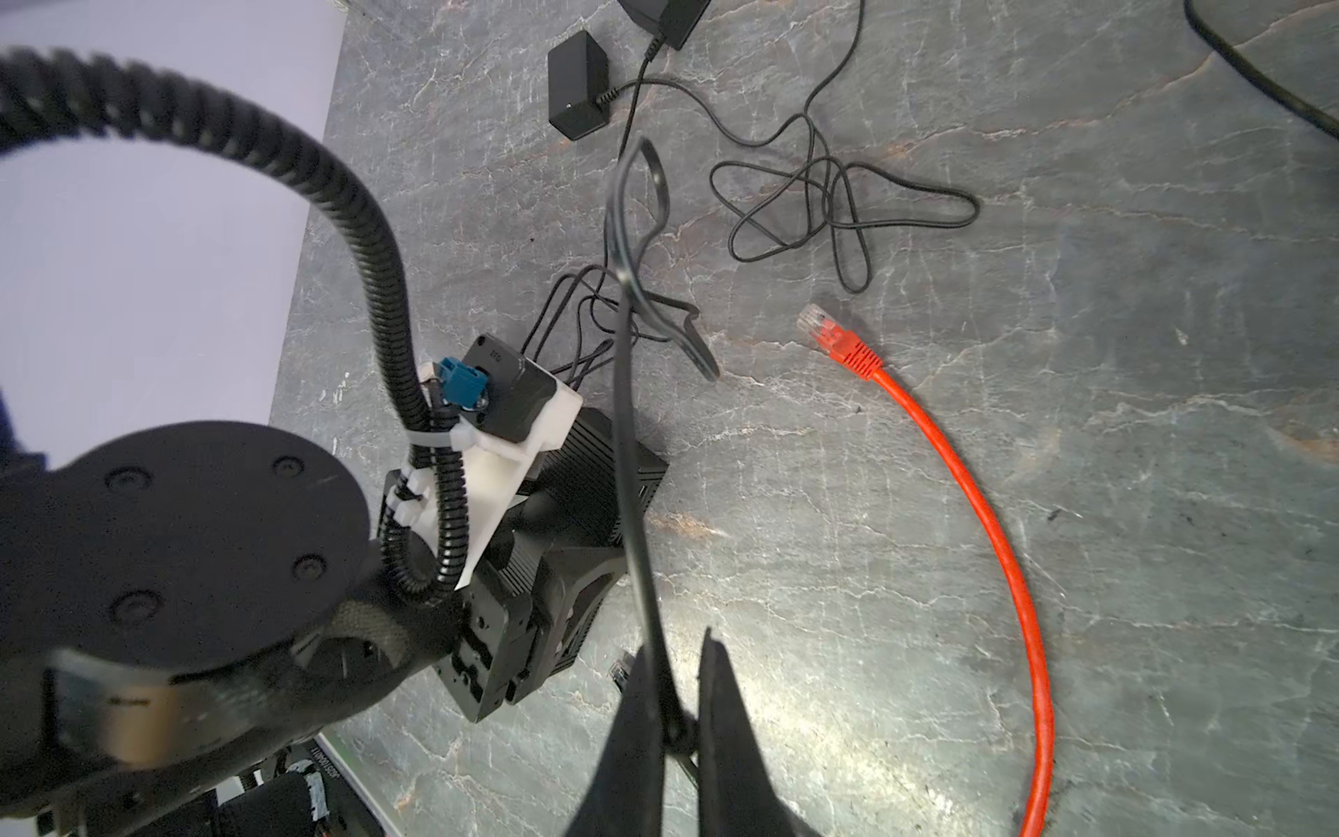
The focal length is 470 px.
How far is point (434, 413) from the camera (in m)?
0.160
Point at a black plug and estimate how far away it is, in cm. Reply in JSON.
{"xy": [579, 62], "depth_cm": 30.8}
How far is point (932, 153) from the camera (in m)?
0.220
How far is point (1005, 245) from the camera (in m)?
0.203
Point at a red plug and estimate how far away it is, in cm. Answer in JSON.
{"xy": [839, 341], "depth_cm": 22.2}
